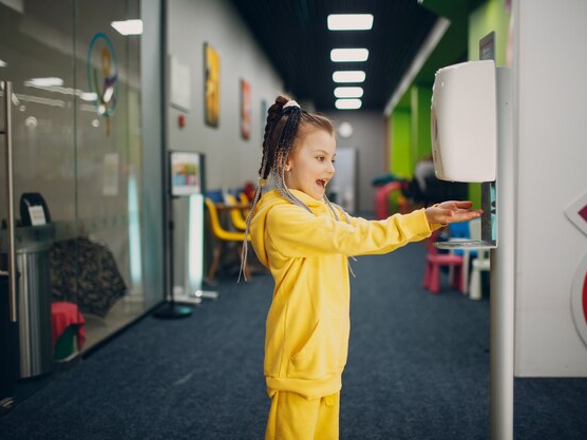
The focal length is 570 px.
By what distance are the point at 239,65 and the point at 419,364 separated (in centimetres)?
546

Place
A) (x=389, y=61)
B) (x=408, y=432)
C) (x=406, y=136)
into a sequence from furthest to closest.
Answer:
(x=406, y=136) > (x=389, y=61) > (x=408, y=432)

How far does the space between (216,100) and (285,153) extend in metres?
5.04

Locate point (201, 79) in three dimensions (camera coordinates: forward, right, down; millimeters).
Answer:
(5634, -906, -1377)

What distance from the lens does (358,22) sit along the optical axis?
3467mm

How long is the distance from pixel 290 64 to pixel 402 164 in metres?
5.94

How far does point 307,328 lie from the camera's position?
143 cm

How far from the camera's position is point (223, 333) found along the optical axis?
3690 mm

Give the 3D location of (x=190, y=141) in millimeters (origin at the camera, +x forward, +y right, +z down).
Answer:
(5302, -950, -721)

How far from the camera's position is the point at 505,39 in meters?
3.85

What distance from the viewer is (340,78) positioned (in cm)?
865

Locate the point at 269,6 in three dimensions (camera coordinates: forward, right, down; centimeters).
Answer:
(559, -23, -208)

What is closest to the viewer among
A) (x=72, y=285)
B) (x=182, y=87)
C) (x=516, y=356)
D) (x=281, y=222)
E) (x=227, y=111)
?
(x=281, y=222)

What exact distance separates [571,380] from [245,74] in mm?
6230

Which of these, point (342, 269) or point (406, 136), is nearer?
point (342, 269)

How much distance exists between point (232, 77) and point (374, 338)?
455cm

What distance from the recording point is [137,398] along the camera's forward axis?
2591 mm

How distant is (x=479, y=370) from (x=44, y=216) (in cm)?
235

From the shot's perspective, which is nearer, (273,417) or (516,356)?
(273,417)

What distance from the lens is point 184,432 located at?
2.23 meters

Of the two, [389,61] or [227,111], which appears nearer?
[227,111]

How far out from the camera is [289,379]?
1405 mm

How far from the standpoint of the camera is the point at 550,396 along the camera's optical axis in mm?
2568
